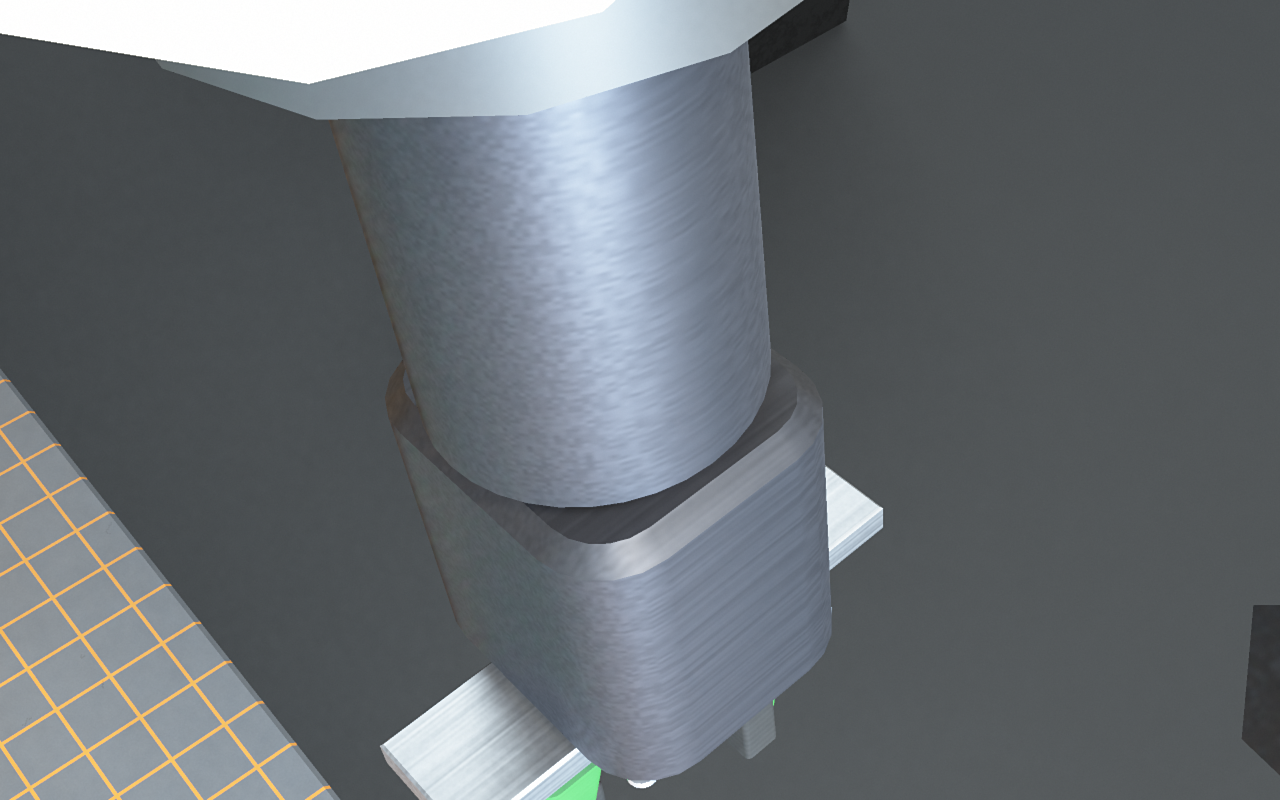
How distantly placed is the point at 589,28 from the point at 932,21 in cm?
221.7

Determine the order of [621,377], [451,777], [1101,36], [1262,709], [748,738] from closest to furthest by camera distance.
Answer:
[1262,709] < [621,377] < [451,777] < [748,738] < [1101,36]

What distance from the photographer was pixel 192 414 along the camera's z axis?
1.791 meters

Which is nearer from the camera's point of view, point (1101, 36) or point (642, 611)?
point (642, 611)

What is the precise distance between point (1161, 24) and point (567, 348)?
226.9 centimetres

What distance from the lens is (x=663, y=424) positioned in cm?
19.4

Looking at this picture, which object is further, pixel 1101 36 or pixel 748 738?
pixel 1101 36

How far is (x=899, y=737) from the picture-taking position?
1.576m

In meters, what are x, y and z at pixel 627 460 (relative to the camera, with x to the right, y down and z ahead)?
(-0.001, 0.007, 0.196)

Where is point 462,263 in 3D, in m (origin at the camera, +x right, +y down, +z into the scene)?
(-0.019, -0.014, 0.174)

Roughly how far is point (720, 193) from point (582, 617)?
0.198ft

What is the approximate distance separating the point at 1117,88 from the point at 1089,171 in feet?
0.568

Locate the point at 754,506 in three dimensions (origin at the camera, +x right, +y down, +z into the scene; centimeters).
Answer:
(1.5, 1.4, 21.0)

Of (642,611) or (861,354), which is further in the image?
(861,354)

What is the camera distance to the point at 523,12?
10.8 cm

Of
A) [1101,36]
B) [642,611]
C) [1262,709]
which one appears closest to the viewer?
[1262,709]

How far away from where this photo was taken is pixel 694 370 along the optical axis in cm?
19.1

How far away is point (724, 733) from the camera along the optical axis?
9.38 inches

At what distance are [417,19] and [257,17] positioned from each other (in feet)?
0.039

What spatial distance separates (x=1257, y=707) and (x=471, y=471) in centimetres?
9.9

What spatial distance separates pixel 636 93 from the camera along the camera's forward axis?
0.160 meters

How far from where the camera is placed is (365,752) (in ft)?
5.079

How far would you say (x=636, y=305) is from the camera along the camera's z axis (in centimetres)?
17.9
